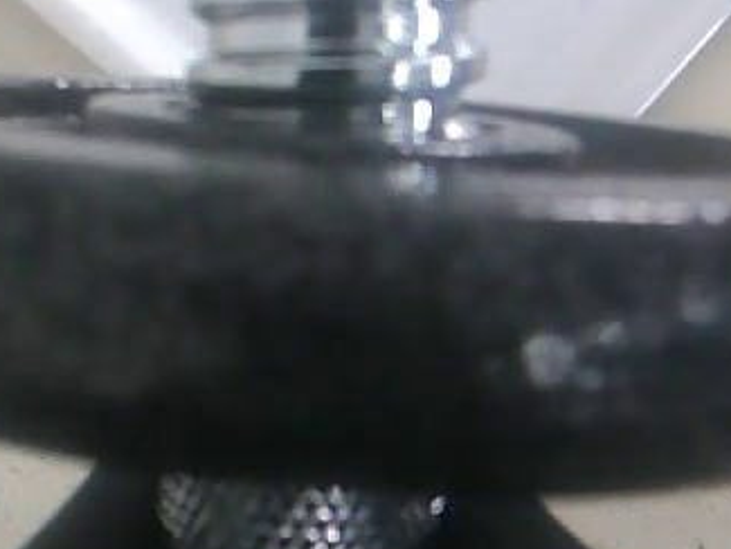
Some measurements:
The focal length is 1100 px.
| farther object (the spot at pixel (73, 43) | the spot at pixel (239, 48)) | the spot at pixel (73, 43) |
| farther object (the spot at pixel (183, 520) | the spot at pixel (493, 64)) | the spot at pixel (493, 64) |
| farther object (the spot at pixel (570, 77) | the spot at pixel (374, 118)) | the spot at pixel (570, 77) |
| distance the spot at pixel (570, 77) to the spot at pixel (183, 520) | 7 inches |
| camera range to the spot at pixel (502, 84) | 10 inches |
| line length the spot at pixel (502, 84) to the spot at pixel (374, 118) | 7 inches |
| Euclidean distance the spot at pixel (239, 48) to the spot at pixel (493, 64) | 7 inches |
